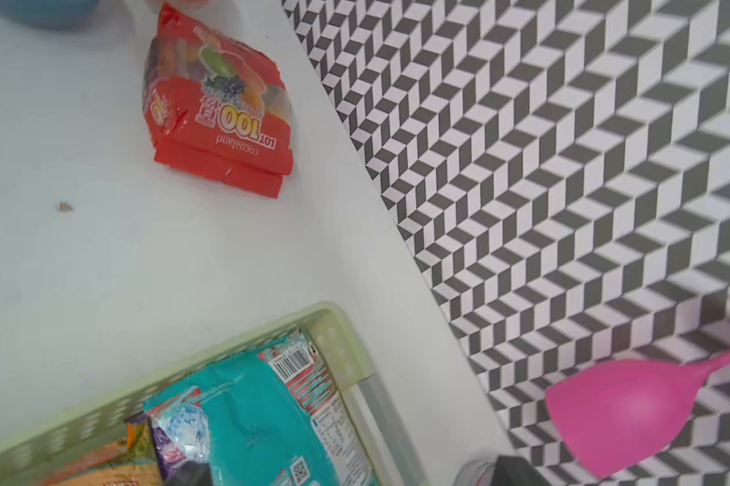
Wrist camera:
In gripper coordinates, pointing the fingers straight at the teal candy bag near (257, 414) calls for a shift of 5.3 cm left and 11.9 cm down.
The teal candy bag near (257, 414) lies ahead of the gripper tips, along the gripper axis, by 12.1 cm.
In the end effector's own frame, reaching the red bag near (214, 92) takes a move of 11.5 cm left, 4.5 cm up and 32.8 cm forward.
